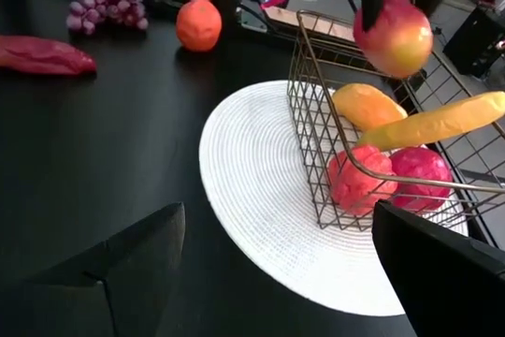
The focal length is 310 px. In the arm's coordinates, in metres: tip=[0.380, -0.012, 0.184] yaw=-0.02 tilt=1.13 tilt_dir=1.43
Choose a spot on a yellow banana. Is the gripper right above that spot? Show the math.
Yellow banana: pixel (436, 122)
Going straight down, the gripper lands: below the image
Offset right in the image ≈ 0.215 m
Offset up in the image ≈ 0.208 m
Image right, in the arm's axes = (cos(yaw), sin(yaw)) = (cos(-0.02), sin(-0.02)) = (1.000, -0.020)
Image up, in the arm's axes = (-sin(yaw), cos(yaw)) = (0.020, 1.000)
Move = offset right · image right + offset up · image up = 0.215 · (1.000, -0.020) + 0.208 · (0.020, 1.000) = (0.219, 0.204) m
Target = tip + move = (0.380, -0.012) + (0.219, 0.204) = (0.599, 0.192) m
Length of the move = √(0.219² + 0.204²) = 0.299 m
Lined up (within 0.02 m)? 0.299 ≥ 0.02, so no
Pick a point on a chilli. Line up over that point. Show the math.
Chilli: pixel (28, 54)
Going straight down, the gripper lands: below the image
Offset right in the image ≈ -0.254 m
Offset up in the image ≈ 0.275 m
Image right, in the arm's axes = (cos(yaw), sin(yaw)) = (cos(-0.02), sin(-0.02)) = (1.000, -0.020)
Image up, in the arm's axes = (-sin(yaw), cos(yaw)) = (0.020, 1.000)
Move = offset right · image right + offset up · image up = -0.254 · (1.000, -0.020) + 0.275 · (0.020, 1.000) = (-0.248, 0.280) m
Target = tip + move = (0.380, -0.012) + (-0.248, 0.280) = (0.132, 0.268) m
Length of the move = √((-0.248)² + 0.280²) = 0.374 m
Lined up already (within 0.02 m)? 0.374 ≥ 0.02, so no
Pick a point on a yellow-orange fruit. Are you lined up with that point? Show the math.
Yellow-orange fruit: pixel (365, 103)
Going straight down, the gripper lands: below the image
Offset right in the image ≈ 0.184 m
Offset up in the image ≈ 0.310 m
Image right, in the arm's axes = (cos(yaw), sin(yaw)) = (cos(-0.02), sin(-0.02)) = (1.000, -0.020)
Image up, in the arm's axes = (-sin(yaw), cos(yaw)) = (0.020, 1.000)
Move = offset right · image right + offset up · image up = 0.184 · (1.000, -0.020) + 0.310 · (0.020, 1.000) = (0.190, 0.306) m
Target = tip + move = (0.380, -0.012) + (0.190, 0.306) = (0.570, 0.294) m
Length of the move = √(0.190² + 0.306²) = 0.360 m
Lined up (within 0.02 m)? 0.360 ≥ 0.02, so no
